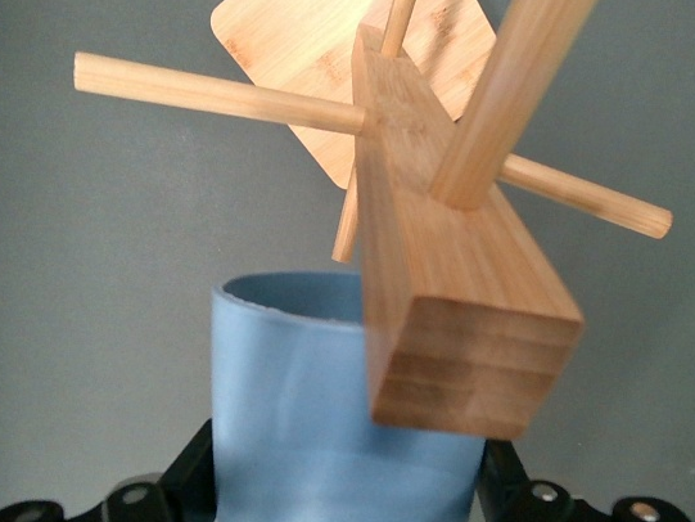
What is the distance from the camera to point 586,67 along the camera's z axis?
14.31 inches

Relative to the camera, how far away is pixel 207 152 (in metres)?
0.402

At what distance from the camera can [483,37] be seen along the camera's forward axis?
0.354m

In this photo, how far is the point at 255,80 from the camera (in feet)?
1.199

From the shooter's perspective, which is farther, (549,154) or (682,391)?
(682,391)

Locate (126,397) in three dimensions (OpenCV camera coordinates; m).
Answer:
(-0.235, 0.146, 0.540)

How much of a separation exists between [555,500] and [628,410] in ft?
1.778

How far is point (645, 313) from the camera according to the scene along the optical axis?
1.575 ft

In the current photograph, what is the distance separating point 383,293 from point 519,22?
0.143ft

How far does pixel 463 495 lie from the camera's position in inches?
4.60

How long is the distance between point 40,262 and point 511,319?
48.9 centimetres

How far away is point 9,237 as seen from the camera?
0.442 metres

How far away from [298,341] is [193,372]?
45.8cm

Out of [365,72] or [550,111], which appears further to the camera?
[550,111]

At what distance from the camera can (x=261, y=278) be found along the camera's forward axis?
17.3cm

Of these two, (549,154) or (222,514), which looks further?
(549,154)

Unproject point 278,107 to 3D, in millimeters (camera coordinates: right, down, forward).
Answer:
(-21, -46, 151)

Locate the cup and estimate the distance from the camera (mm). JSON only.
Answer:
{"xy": [328, 450], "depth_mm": 103}
